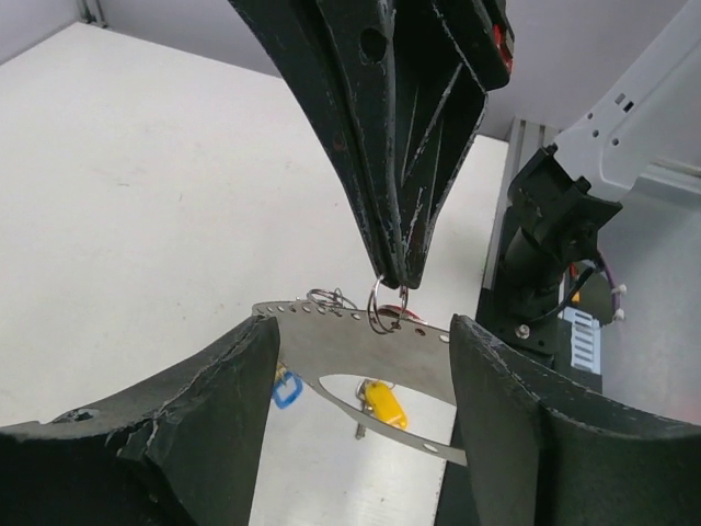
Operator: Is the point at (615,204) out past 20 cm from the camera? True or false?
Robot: True
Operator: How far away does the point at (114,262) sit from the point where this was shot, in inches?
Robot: 18 in
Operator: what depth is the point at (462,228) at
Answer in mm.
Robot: 544 mm
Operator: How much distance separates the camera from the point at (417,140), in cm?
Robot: 16 cm
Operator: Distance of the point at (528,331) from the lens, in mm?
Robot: 455 mm
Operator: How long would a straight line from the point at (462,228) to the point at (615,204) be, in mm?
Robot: 178 mm
